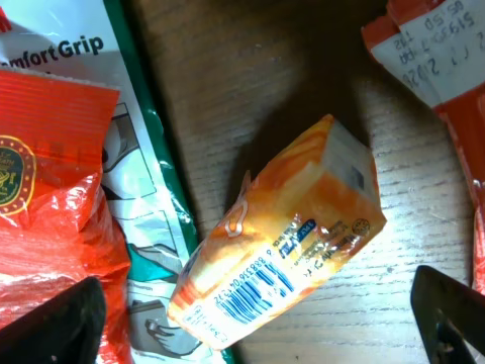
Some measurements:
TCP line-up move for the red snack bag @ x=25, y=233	Left 0.078m, up 0.008m.
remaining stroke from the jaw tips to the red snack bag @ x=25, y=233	0.022m.
